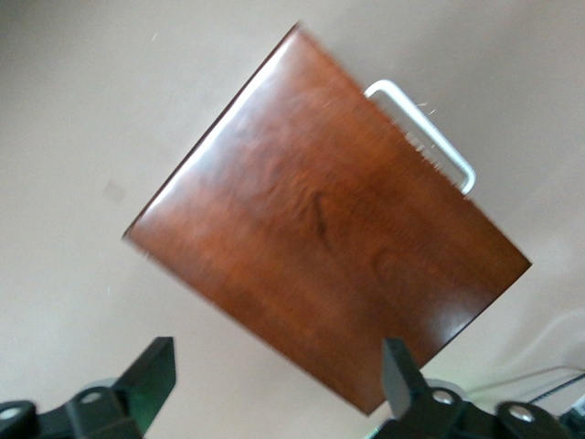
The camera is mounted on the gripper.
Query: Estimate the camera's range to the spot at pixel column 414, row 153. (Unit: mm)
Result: 336 mm.
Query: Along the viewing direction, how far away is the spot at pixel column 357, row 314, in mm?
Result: 377 mm.
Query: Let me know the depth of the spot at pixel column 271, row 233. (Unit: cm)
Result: 34.8 cm.
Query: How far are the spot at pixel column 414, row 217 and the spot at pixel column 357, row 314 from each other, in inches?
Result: 4.6 in.
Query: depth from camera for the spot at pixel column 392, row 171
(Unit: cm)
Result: 34.0 cm.
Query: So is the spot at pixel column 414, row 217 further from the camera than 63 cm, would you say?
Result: No.
